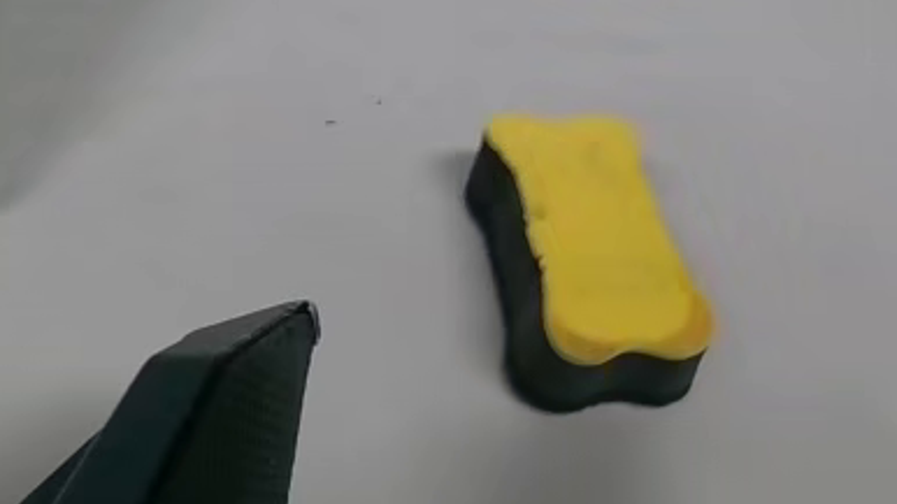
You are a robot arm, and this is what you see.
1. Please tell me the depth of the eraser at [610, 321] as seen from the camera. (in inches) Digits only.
6.3
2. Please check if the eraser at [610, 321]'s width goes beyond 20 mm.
yes
